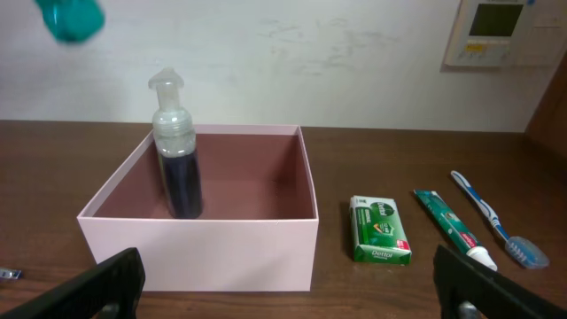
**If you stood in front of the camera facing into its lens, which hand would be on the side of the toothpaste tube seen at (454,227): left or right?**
left

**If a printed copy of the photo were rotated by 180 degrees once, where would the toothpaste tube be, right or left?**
left

